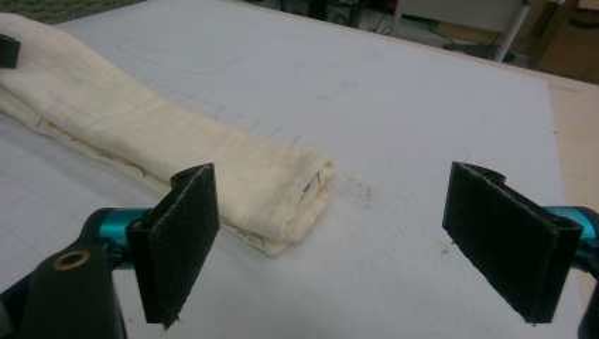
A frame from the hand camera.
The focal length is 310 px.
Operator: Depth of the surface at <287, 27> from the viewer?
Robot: approximately 43.8 cm
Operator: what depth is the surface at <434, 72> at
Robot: approximately 35.5 cm
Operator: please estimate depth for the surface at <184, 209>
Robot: approximately 7.6 cm
